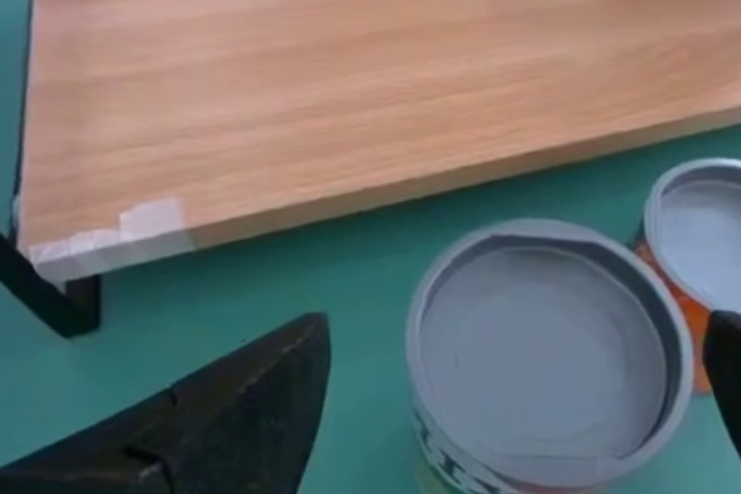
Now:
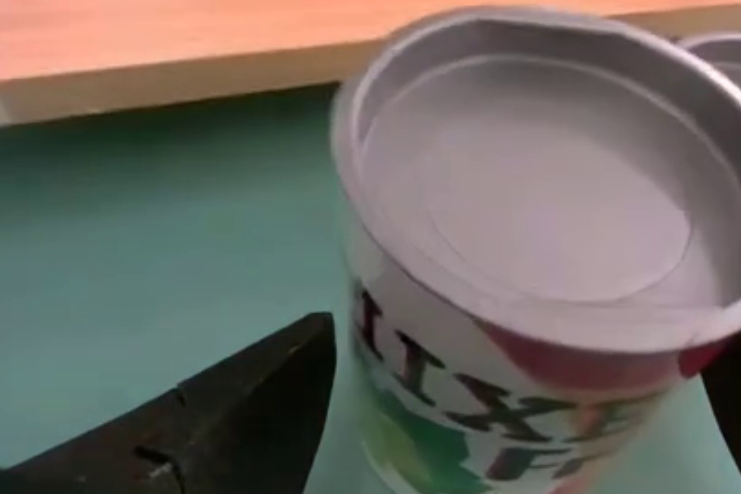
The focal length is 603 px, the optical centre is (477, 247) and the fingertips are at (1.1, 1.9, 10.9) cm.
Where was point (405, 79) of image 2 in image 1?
[452, 271]
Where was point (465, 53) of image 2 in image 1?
[492, 248]
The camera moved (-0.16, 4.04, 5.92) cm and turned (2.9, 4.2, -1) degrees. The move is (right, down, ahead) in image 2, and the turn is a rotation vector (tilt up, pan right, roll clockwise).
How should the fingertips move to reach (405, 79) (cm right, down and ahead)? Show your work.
Same point in image 1: (452, 271)
Lens distortion: small
With the camera's turn undone = (452, 271) rotated by (-2.9, -4.2, 1) degrees = (407, 301)
Parallax in y = 301 − 79 = 222 px
Pixels from centre = 301 − 247 = 54 px
Depth = (focal length × move down − pixels from centre × move ahead) / parallax = (603 × 4.04 − 54 × 5.92) / 222 = (2436.12 − 319.68) / 222 = 2116.44 / 222 = 9.5 cm
Right of the camera = (x − centre x) × depth / focal length = (405 − 477) × 9.5 / 603 = -1.1 cm
Down from the camera = (y − centre y) × depth / focal length = (79 − 247) × 9.5 / 603 = -2.6 cm
Offset = (right, down, depth) − fingertips = (-1.1, -2.6, 9.5) − (1.1, 1.9, 10.9) = (-2.2, -4.5, -1.4) cm
Is that point where the fingertips would close? no
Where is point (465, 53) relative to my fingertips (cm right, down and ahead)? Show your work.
Same point in image 1: (492, 248)
Lens distortion: small
With the camera's turn undone = (492, 248) rotated by (-2.9, -4.2, 1) degrees = (447, 278)
Parallax in y = 278 − 53 = 225 px
Pixels from centre = 278 − 247 = 31 px
Depth = (focal length × move down − pixels from centre × move ahead) / parallax = (603 × 4.04 − 31 × 5.92) / 225 = (2436.12 − 183.52) / 225 = 2252.6 / 225 = 10.0 cm
Right of the camera = (x − centre x) × depth / focal length = (465 − 477) × 10.0 / 603 = -0.2 cm
Down from the camera = (y − centre y) × depth / focal length = (53 − 247) × 10.0 / 603 = -3.2 cm
Offset = (right, down, depth) − fingertips = (-0.2, -3.2, 10.0) − (1.1, 1.9, 10.9) = (-1.3, -5.1, -0.9) cm
Is that point where the fingertips would close? no
